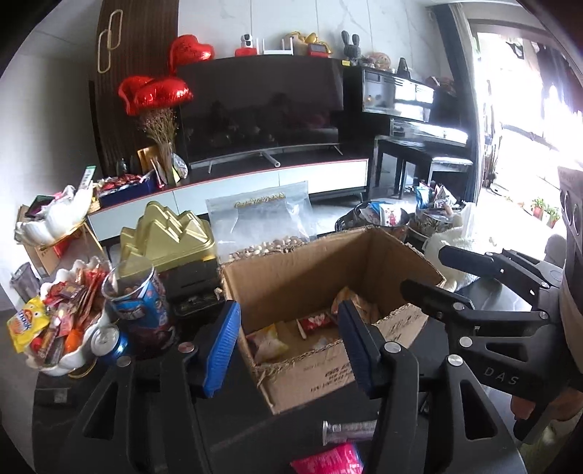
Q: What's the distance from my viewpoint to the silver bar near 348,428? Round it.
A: It's about 8 in away.
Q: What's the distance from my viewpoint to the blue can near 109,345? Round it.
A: It's about 8 in away.
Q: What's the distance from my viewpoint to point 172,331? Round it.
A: It's about 12 in away.
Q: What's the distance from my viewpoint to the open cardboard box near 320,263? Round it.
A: It's about 13 in away.
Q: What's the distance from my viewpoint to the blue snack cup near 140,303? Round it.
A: It's about 10 in away.
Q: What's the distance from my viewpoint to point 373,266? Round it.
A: It's about 14 in away.
